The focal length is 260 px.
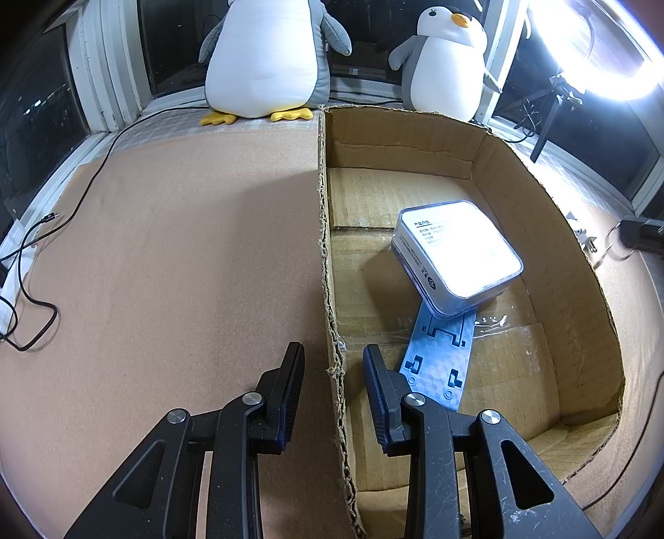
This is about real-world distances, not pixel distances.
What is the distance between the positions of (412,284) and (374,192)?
0.284ft

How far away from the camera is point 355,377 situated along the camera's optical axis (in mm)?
125

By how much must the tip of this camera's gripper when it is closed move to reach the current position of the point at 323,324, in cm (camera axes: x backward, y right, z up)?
(-1.4, -0.5, 1.1)

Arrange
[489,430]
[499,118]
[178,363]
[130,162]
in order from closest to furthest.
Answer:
[489,430] < [178,363] < [130,162] < [499,118]

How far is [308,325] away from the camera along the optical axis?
0.470 ft

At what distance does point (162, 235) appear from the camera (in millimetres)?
171

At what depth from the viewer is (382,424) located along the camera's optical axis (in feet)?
0.24

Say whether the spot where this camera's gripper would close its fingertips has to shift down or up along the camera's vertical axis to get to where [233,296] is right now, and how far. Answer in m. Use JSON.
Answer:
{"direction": "up", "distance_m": 0.027}

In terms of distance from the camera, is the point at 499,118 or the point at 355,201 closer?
the point at 355,201

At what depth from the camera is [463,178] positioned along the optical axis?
223mm

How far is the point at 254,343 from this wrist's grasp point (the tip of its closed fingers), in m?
0.04

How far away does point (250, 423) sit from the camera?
0.230 ft

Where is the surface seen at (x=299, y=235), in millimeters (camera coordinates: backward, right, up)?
(-176, -24, 33)

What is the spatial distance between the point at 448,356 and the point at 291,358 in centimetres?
8.2

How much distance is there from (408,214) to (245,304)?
0.374 feet

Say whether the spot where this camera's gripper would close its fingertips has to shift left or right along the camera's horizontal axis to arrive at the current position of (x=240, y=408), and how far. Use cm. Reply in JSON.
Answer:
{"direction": "left", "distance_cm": 3.0}

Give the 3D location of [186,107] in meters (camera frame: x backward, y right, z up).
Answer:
(-0.325, -0.269, 0.320)

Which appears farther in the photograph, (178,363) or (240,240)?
(240,240)

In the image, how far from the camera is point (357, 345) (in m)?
0.14

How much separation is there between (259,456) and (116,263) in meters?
0.18

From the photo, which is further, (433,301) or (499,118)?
(499,118)

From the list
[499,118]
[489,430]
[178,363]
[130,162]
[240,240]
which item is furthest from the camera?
[499,118]

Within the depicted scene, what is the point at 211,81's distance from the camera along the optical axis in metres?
0.23

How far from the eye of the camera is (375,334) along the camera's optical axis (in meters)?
0.14

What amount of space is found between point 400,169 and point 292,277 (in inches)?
5.83

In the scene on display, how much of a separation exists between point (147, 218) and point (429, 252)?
22.9 centimetres

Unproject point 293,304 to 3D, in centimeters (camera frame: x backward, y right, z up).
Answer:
(-14.9, -2.4, -1.3)
